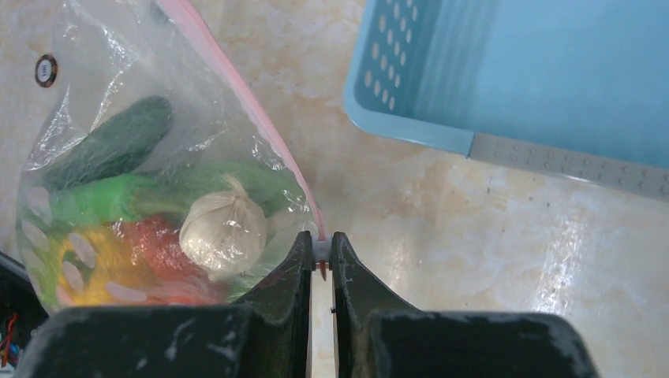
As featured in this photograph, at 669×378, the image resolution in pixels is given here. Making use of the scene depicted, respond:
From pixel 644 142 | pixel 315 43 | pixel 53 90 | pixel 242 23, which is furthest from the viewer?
pixel 53 90

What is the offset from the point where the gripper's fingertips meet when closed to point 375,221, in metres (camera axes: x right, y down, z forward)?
(0.034, 0.002, 0.103)

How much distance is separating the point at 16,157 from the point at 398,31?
0.506m

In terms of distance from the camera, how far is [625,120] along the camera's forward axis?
19.4cm

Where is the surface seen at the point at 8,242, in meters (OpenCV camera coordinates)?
(-0.422, 0.067, 0.436)

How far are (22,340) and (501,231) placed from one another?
0.532m

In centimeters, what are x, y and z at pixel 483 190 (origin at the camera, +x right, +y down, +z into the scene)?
(9.8, 0.0, 22.4)

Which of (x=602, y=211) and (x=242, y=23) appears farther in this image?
(x=242, y=23)

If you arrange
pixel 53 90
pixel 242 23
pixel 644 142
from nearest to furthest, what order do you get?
pixel 644 142 → pixel 242 23 → pixel 53 90

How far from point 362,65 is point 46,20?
468mm

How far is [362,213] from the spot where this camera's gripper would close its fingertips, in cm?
11.0

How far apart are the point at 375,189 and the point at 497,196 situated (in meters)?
0.082

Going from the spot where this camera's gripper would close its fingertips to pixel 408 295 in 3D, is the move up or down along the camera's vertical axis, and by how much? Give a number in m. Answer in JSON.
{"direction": "down", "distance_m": 0.054}

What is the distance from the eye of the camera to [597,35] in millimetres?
200

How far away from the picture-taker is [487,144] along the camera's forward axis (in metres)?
0.145

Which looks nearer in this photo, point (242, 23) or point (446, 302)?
point (446, 302)

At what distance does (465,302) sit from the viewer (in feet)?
0.743

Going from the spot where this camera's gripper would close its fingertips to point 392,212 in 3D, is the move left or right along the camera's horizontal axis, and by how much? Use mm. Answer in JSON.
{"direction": "right", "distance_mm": 46}

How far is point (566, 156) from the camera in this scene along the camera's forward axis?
0.135 meters

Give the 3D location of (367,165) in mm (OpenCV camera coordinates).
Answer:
(24, -19, 255)

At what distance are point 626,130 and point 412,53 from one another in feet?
0.439

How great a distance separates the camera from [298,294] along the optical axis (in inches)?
3.24

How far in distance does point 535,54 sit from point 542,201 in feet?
0.304

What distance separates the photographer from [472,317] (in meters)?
0.034

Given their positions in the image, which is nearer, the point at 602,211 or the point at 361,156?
the point at 602,211

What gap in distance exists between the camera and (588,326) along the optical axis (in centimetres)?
20.0

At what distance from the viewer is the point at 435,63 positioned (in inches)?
9.21
